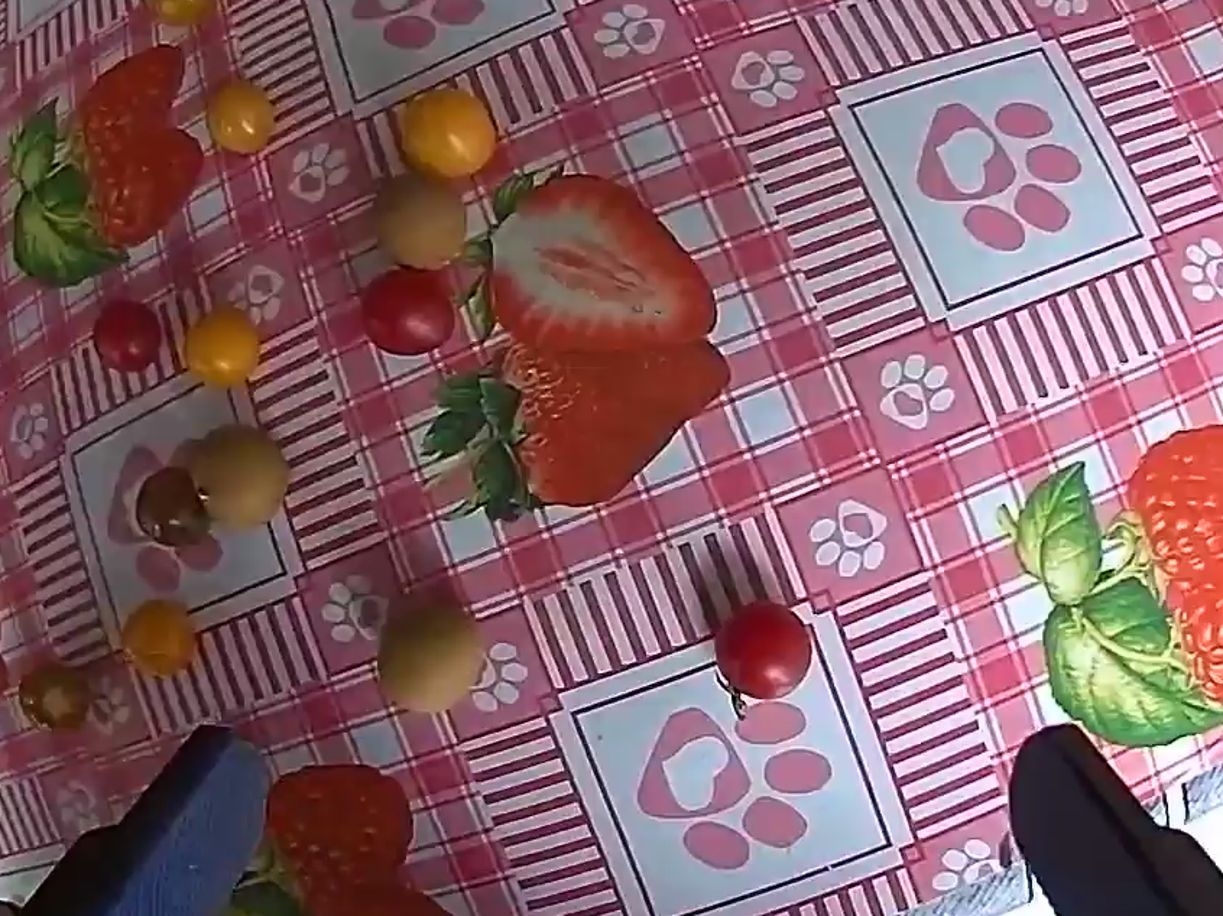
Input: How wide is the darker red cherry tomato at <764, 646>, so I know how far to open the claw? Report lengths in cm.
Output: 2.2 cm.
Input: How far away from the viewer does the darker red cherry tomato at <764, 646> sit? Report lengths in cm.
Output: 20.1 cm.
